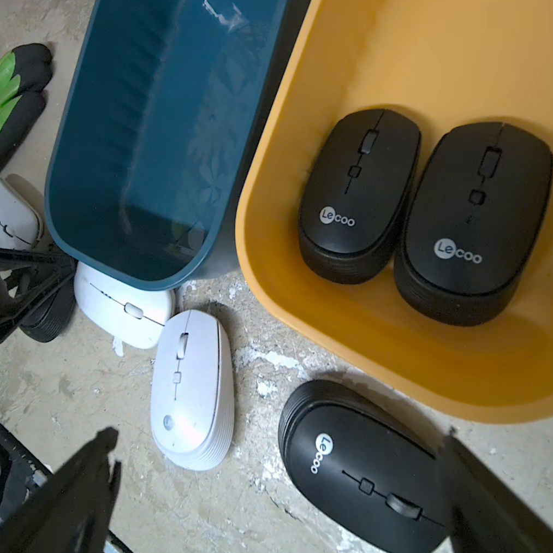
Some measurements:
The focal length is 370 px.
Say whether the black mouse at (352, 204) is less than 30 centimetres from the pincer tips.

yes

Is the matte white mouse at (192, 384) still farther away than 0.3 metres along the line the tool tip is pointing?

no

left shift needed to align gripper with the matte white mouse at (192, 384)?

yes

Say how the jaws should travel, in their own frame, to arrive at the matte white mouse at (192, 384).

left by 5.1 centimetres; down by 9.3 centimetres; forward by 11.6 centimetres

